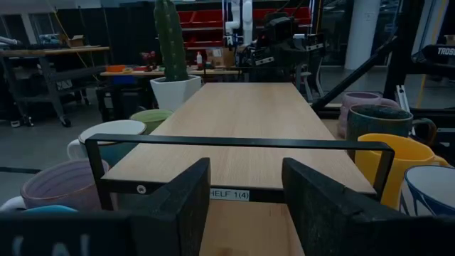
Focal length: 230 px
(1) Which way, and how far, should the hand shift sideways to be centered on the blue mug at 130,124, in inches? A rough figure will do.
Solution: 7 inches left, more or less.
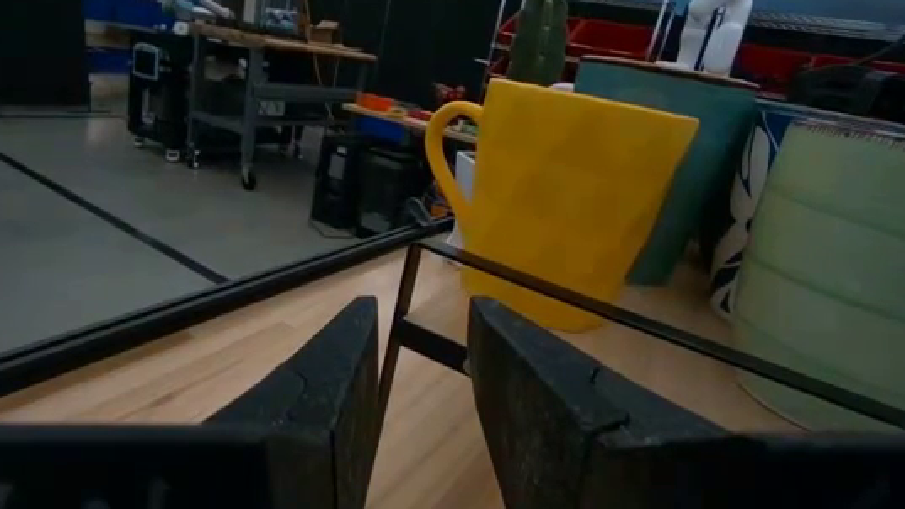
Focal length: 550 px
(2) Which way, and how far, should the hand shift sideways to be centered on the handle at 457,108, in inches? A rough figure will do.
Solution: 1 inch right, more or less.
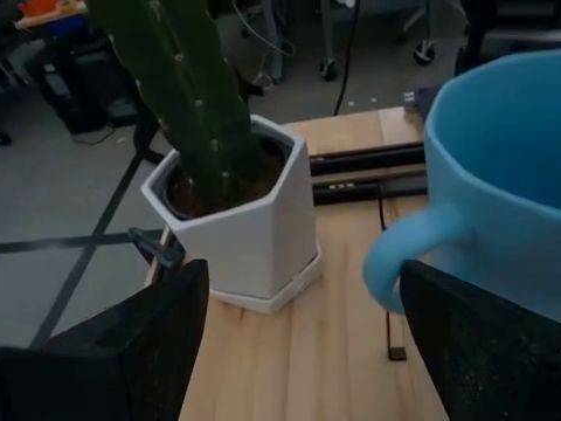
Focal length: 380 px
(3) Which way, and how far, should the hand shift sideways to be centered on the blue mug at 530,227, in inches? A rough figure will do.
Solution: 2 inches right, more or less.
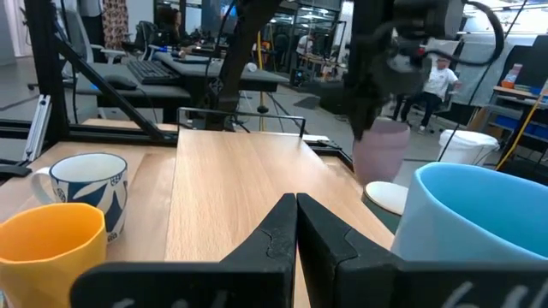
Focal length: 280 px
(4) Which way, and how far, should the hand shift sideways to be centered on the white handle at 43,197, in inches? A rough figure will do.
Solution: 12 inches left, more or less.
